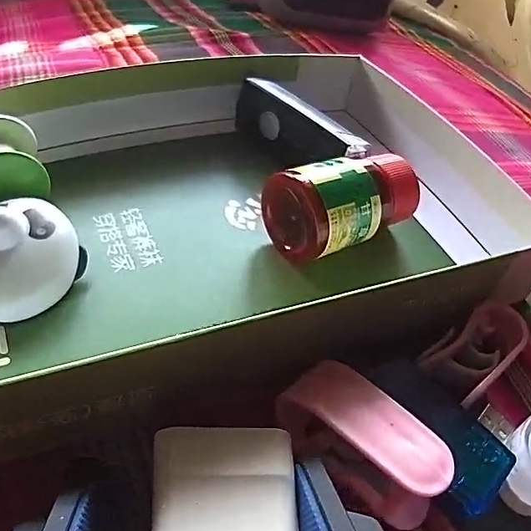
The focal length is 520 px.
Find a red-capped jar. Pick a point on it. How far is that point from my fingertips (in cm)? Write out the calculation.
Where the fingertips would meet: at (191, 473), depth: about 13.1 cm
Red-capped jar: at (329, 206), depth: about 15.5 cm
Ahead = object depth - fingertip depth = 15.5 - 13.1 = 2.4 cm
Right of the fingertips: about 4.4 cm
Down from the fingertips: about -7.7 cm
Straight-line distance = sqrt(ahead^2 + right^2 + down^2) = sqrt(2.4^2 + 4.4^2 + (-7.7)^2) = 9.2 cm
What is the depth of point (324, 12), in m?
0.341
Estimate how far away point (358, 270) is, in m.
0.177
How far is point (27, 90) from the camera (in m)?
0.187
